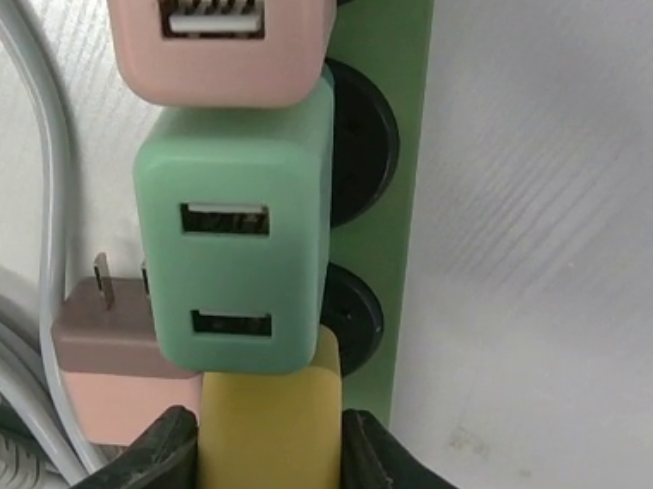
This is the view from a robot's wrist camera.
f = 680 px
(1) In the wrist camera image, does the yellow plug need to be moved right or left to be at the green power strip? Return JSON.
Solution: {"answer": "right"}
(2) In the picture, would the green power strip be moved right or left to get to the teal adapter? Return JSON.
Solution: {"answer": "left"}
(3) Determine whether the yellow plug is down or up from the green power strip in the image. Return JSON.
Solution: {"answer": "down"}
